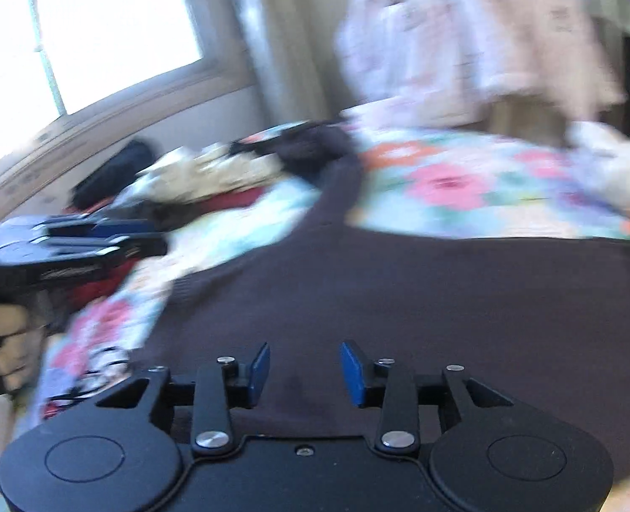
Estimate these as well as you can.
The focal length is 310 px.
the surface at (265,39) vs the surface at (344,455) closest = surface at (344,455)
the surface at (528,152) vs the surface at (280,28) closest = surface at (528,152)
the surface at (392,28) vs the surface at (339,71) closest = surface at (392,28)
depth to the surface at (188,27) (centimeters) = 108.3
